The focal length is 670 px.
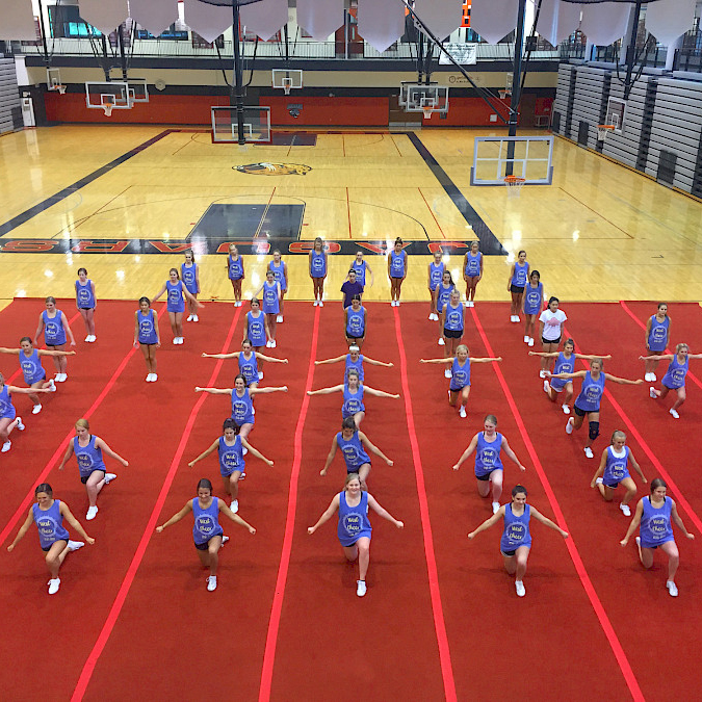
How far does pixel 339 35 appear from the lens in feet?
126

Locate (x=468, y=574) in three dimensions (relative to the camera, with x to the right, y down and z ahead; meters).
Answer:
(1.17, 2.22, 6.71)

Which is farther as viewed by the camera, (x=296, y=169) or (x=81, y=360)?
(x=296, y=169)

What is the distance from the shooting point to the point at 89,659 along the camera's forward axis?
569cm

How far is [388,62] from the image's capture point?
37.3 metres

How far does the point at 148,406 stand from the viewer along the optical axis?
9.91 meters

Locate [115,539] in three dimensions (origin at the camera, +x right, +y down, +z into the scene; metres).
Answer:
(-2.50, 2.00, 7.17)

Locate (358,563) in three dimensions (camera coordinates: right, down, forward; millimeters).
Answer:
(74, 2145, 6820)

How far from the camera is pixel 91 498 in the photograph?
7500mm

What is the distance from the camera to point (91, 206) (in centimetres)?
2212

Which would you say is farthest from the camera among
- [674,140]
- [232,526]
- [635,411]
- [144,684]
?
[674,140]

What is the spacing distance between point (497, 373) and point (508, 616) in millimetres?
5425

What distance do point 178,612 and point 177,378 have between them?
511 centimetres

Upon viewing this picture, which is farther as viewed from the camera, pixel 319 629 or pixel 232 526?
pixel 232 526

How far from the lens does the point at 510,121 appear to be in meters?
18.4

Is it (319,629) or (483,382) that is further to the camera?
(483,382)

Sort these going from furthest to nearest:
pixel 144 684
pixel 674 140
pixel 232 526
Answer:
pixel 674 140
pixel 232 526
pixel 144 684

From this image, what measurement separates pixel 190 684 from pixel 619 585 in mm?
4083

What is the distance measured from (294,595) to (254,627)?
52cm

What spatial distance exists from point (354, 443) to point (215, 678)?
2901 millimetres

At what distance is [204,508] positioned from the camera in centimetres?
643

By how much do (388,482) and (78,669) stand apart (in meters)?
3.94

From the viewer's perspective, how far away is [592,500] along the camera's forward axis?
7.85 meters
